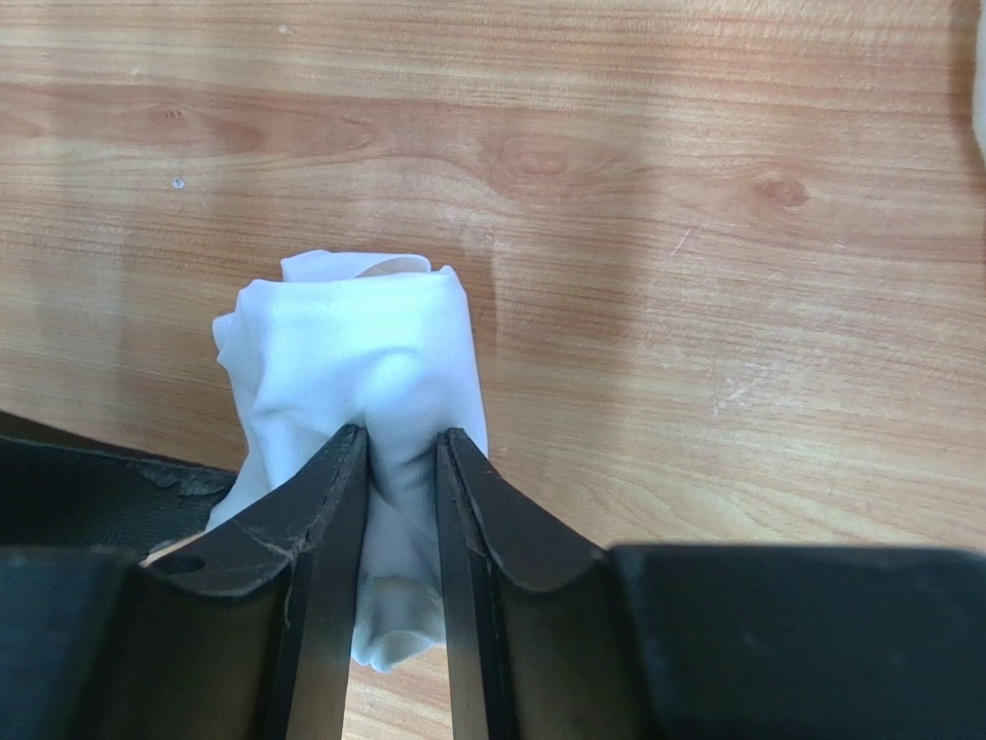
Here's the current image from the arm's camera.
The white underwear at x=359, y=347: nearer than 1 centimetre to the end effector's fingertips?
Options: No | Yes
No
